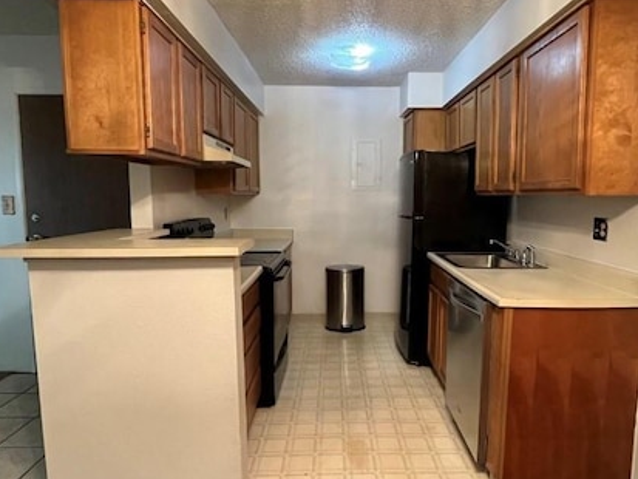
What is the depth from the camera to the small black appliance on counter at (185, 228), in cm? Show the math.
Opposite edges: (161, 227), (215, 227)
Actual span parallel to the image plane ≈ 34.6 cm
Span in pixels = 215 - 161 = 54 px
Focal length ≈ 420 px
Distance from the camera = focal length * actual span / span in pixels = 420 * 34.6 / 54 = 269.1 cm
